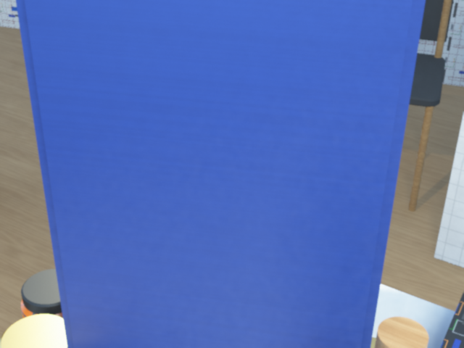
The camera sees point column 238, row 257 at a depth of 22.1 in.
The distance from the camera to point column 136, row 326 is 24.5 in.
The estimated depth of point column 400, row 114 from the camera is 18.9 in.
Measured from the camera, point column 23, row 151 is 118.1 in away.
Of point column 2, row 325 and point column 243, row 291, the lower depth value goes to point column 243, row 291.
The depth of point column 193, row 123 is 20.0 in.
